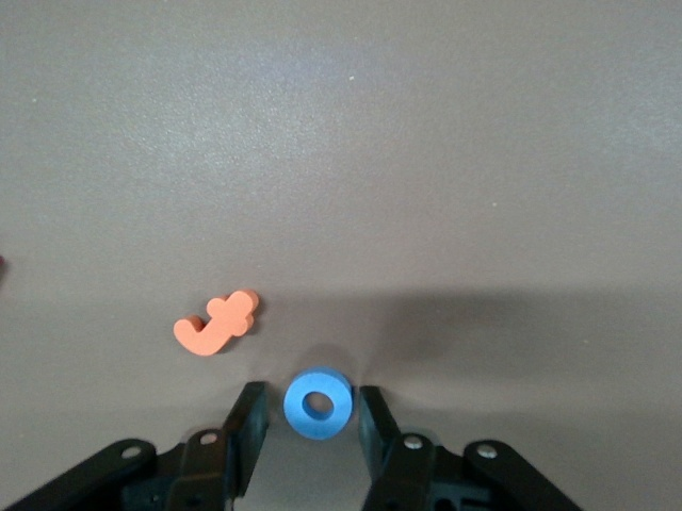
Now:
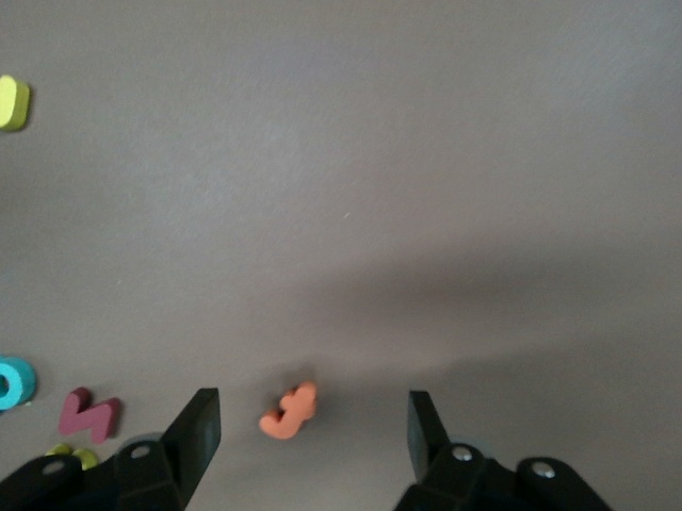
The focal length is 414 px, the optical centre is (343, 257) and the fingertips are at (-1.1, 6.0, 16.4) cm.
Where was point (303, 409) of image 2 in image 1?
[234, 322]
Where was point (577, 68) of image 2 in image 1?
out of view
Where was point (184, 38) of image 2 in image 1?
out of view
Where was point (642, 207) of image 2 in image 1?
out of view
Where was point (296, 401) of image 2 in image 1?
[228, 309]
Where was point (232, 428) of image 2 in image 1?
[140, 326]
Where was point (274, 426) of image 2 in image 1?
[192, 335]
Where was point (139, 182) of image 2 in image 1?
out of view
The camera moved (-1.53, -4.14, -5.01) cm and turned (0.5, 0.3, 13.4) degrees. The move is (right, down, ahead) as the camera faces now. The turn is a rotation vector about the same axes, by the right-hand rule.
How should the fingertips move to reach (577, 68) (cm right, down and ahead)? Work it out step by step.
Same point in image 1: out of view, so can't triangulate
Depth ≈ 19.1 cm
Right of the camera = (x - centre x) · depth / focal length = (577 - 343) · 19.1 / 414 = 10.8 cm
Down from the camera = (y - centre y) · depth / focal length = (68 - 257) · 19.1 / 414 = -8.7 cm
Offset = (right, down, depth) - fingertips = (10.8, -8.7, 19.1) - (-1.1, 6.0, 16.4) = (11.9, -14.7, 2.7) cm
Would closing now pinch that exact spot? no
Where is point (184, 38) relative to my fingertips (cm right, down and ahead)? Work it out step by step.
Same point in image 1: out of view, so can't triangulate
Depth ≈ 19.6 cm
Right of the camera ≈ -7.6 cm
Down from the camera ≈ -10.5 cm
Offset = (right, down, depth) - fingertips = (-7.6, -10.5, 19.6) - (-1.1, 6.0, 16.4) = (-6.5, -16.5, 3.2) cm
Would closing now pinch that exact spot? no
